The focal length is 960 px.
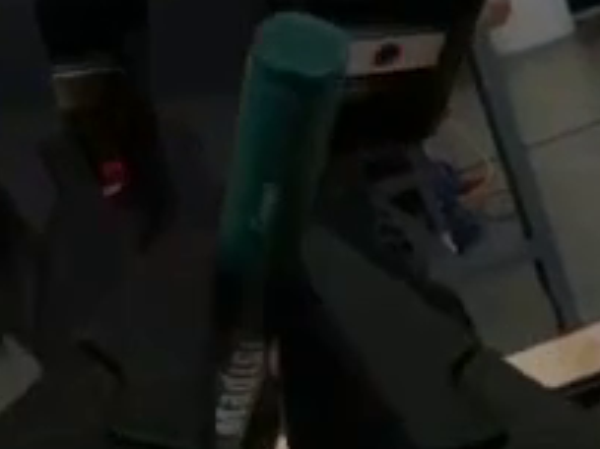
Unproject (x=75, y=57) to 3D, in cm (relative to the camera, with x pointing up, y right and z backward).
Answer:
(3.1, -4.2, -17.2)

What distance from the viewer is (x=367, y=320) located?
8.3cm

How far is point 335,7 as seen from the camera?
192 millimetres

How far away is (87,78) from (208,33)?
0.091 ft

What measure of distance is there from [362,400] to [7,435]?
2.8 centimetres

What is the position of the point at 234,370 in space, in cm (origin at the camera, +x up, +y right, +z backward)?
(-1.5, -0.7, -9.9)

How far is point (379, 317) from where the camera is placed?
8.3 cm

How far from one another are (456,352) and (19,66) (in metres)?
0.093

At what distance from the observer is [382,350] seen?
0.253 feet

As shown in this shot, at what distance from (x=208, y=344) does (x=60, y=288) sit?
59mm

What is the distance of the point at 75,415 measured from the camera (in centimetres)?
6.4

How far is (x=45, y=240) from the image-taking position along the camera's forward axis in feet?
0.434

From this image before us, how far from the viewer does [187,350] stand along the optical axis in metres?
0.075

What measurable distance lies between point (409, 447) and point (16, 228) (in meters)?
0.086

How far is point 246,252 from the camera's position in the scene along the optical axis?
9.1 centimetres

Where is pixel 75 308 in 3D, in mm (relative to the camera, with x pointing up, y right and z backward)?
(-11, -31, -128)

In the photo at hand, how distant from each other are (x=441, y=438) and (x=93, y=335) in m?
0.028

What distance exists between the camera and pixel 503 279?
10.039 feet
